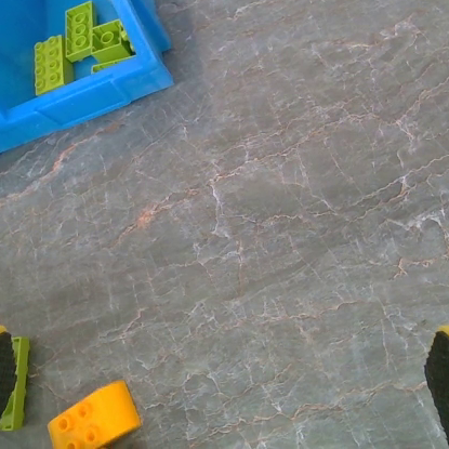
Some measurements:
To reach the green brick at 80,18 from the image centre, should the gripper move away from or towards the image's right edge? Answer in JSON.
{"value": "away from"}
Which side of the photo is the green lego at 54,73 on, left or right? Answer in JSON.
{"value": "left"}
